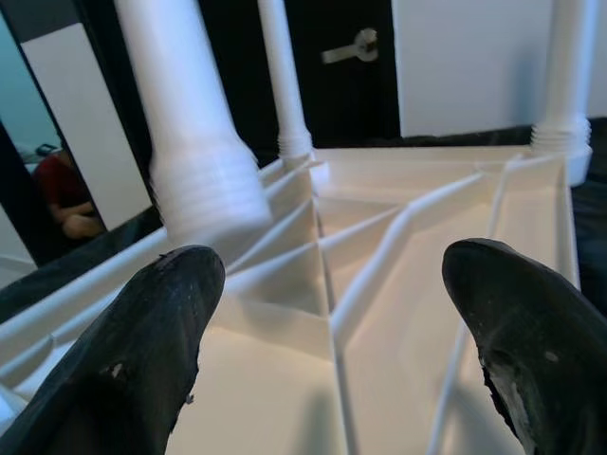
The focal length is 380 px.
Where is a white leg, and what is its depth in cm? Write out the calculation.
Location: (294, 135)
Opposite edges: (271, 79), (296, 76)
Span in pixels = √((296 − 271)² + (79 − 76)²) = 25 px
Actual span ≈ 3.7 cm
Distance = focal length × actual span / span in pixels = 380 × 3.7 / 25 = 56.2 cm
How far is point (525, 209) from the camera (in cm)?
32.3
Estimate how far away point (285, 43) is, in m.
0.524
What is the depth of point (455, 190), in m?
0.366
